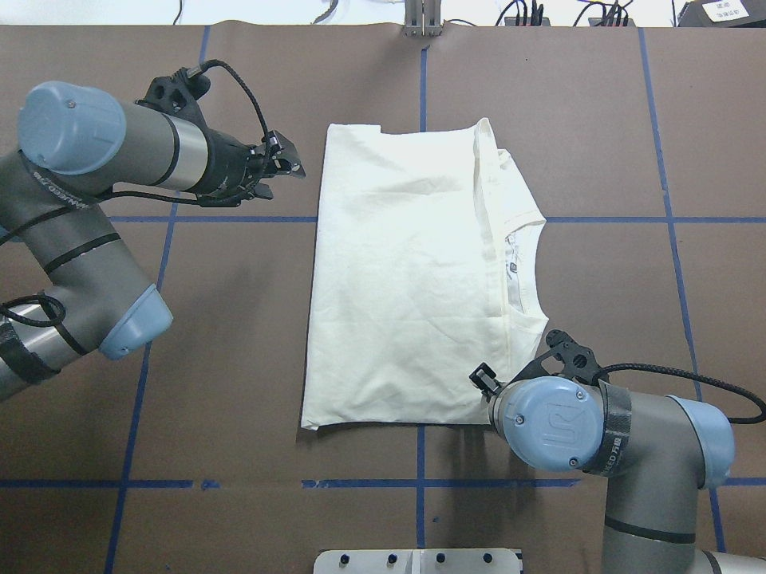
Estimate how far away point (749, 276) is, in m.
0.867
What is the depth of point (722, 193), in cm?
92.5
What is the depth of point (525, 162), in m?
0.939
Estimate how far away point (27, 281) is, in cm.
85.4
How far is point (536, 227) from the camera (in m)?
0.892
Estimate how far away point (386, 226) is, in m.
0.892
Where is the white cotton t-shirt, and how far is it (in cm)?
(426, 242), 87.5 cm
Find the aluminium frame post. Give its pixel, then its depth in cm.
(422, 18), 99.2 cm
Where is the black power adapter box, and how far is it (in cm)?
(694, 13), 111.7 cm
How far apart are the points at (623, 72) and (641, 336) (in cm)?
49.9
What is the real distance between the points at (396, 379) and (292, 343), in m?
0.166
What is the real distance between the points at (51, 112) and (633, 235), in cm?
76.9
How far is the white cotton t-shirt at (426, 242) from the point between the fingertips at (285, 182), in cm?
23.2
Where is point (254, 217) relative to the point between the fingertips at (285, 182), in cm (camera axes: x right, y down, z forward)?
-8.4, 3.3, 12.5
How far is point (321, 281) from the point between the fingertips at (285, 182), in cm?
15.8
